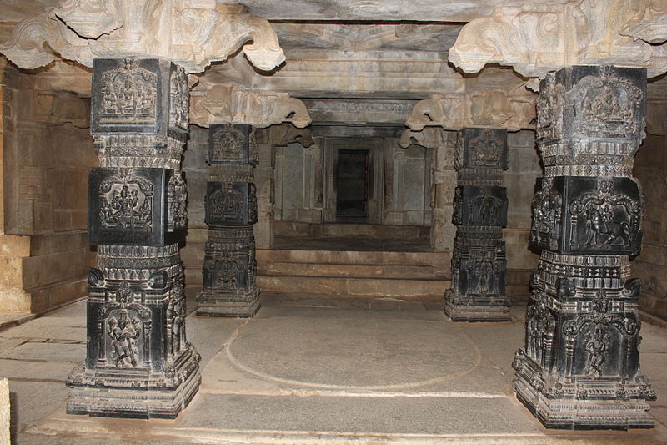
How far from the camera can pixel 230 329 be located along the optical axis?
18.5 feet

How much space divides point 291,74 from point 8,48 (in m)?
2.88

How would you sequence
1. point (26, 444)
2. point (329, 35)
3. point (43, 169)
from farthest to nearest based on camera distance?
point (43, 169), point (329, 35), point (26, 444)

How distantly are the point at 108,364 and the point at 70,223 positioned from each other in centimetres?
477

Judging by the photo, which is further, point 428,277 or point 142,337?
point 428,277

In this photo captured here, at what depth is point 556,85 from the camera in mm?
3324

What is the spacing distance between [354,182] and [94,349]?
12.3m

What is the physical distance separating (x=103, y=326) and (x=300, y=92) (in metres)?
3.76

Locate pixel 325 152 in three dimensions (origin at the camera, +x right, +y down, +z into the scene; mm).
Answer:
(-221, -1952, 13094)

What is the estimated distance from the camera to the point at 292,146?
13070mm

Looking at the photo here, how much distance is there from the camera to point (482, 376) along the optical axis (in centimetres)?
416

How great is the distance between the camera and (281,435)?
306cm

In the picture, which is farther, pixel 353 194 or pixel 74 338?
pixel 353 194

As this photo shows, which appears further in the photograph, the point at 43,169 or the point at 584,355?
the point at 43,169

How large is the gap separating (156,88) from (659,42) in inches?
125

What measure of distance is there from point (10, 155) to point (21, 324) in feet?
7.13

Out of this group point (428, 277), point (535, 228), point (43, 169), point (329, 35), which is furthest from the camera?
point (428, 277)

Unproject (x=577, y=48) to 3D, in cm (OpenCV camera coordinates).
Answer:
(164, -117, 316)

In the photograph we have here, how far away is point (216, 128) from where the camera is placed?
6207 mm

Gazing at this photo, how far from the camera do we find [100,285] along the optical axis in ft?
10.7

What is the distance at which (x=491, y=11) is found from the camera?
10.9ft

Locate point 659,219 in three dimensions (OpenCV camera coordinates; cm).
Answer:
(463, -4, 668)

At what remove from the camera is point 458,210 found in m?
6.27
